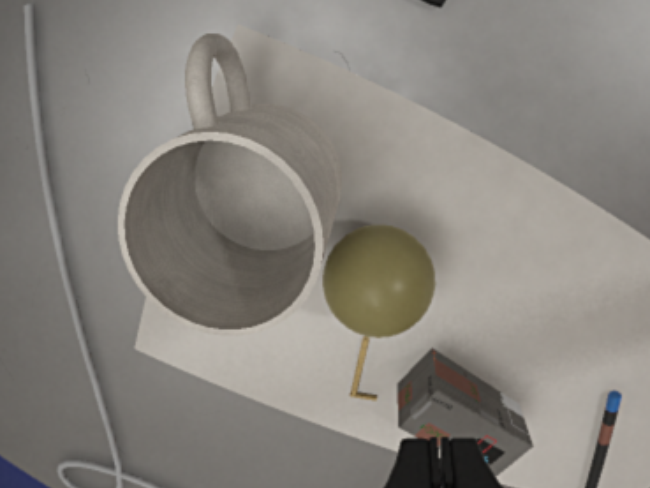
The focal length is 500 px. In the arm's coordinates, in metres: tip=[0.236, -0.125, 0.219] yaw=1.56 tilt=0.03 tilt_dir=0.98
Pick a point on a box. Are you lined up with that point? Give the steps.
Box: pixel (462, 411)
Going straight down, the gripper lands at: (411, 240)
Offset right in the image ≈ 0.030 m
Offset up in the image ≈ -0.098 m
Image right, in the arm's axes = (cos(yaw), sin(yaw)) = (cos(1.56), sin(1.56)) = (0.011, 1.000)
Image up, in the arm's axes = (-sin(yaw), cos(yaw)) = (-1.000, 0.011)
Move = offset right * image right + offset up * image up = 0.030 * (0.011, 1.000) + (-0.098) * (-1.000, 0.011) = (0.098, 0.029) m
New position = tip + move = (0.236, -0.125) + (0.098, 0.029) = (0.334, -0.096) m
Length of the move = sqrt(0.098^2 + 0.029^2) = 0.102 m
Lined up (within 0.02 m)? 0.102 >= 0.02, so no
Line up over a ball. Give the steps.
Ball: pixel (379, 280)
Going straight down, the gripper lands at: (411, 240)
Offset right in the image ≈ -0.015 m
Offset up in the image ≈ -0.011 m
Image right, in the arm's axes = (cos(yaw), sin(yaw)) = (cos(1.56), sin(1.56)) = (0.011, 1.000)
Image up, in the arm's axes = (-sin(yaw), cos(yaw)) = (-1.000, 0.011)
Move = offset right * image right + offset up * image up = -0.015 * (0.011, 1.000) + (-0.011) * (-1.000, 0.011) = (0.011, -0.015) m
New position = tip + move = (0.236, -0.125) + (0.011, -0.015) = (0.247, -0.140) m
Length of the move = sqrt(0.011^2 + (-0.015)^2) = 0.019 m
Lined up before moving (within 0.02 m)? 0.019 < 0.02, so yes
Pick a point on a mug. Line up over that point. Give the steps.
Mug: pixel (231, 207)
Going straight down, the gripper lands at: (411, 240)
Offset right in the image ≈ -0.095 m
Offset up in the image ≈ 0.010 m
Image right, in the arm's axes = (cos(yaw), sin(yaw)) = (cos(1.56), sin(1.56)) = (0.011, 1.000)
Image up, in the arm's axes = (-sin(yaw), cos(yaw)) = (-1.000, 0.011)
Move = offset right * image right + offset up * image up = -0.095 * (0.011, 1.000) + 0.010 * (-1.000, 0.011) = (-0.011, -0.095) m
New position = tip + move = (0.236, -0.125) + (-0.011, -0.095) = (0.225, -0.220) m
Length of the move = sqrt((-0.011)^2 + (-0.095)^2) = 0.096 m
Lined up before moving (within 0.02 m)? 0.096 >= 0.02, so no
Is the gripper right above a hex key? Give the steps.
Hex key: pixel (358, 372)
Going straight down, the gripper lands at: (411, 240)
Offset right in the image ≈ -0.030 m
Offset up in the image ≈ -0.098 m
Image right, in the arm's axes = (cos(yaw), sin(yaw)) = (cos(1.56), sin(1.56)) = (0.011, 1.000)
Image up, in the arm's axes = (-sin(yaw), cos(yaw)) = (-1.000, 0.011)
Move = offset right * image right + offset up * image up = -0.030 * (0.011, 1.000) + (-0.098) * (-1.000, 0.011) = (0.098, -0.031) m
New position = tip + move = (0.236, -0.125) + (0.098, -0.031) = (0.334, -0.156) m
Length of the move = sqrt(0.098^2 + (-0.031)^2) = 0.103 m
Lined up (within 0.02 m)? 0.103 >= 0.02, so no
